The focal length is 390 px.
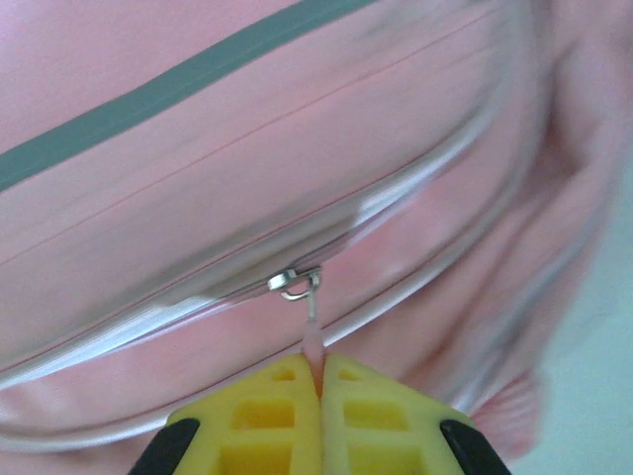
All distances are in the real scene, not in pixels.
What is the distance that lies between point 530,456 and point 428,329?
0.09 m

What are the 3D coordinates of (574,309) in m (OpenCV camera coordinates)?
(0.124, 0.035, 0.182)

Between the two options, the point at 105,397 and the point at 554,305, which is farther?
the point at 554,305

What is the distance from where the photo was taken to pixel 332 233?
0.495ft

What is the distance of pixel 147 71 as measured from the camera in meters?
0.14

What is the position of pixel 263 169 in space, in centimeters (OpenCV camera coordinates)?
(-1.9, -2.5, 14.5)

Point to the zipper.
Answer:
(148, 323)

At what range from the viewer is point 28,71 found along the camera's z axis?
0.14 meters

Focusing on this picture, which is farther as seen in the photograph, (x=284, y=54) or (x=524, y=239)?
(x=524, y=239)

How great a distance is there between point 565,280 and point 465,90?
102 mm

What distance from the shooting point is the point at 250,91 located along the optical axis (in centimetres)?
14.3

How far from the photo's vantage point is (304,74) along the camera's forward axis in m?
0.15

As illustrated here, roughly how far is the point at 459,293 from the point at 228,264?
0.10m

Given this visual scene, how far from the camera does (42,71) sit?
0.447 ft

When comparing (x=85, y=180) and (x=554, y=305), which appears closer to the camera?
(x=85, y=180)

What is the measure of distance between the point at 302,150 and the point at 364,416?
0.10 meters

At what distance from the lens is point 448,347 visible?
0.553 feet

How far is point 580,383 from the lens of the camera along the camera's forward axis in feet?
0.59
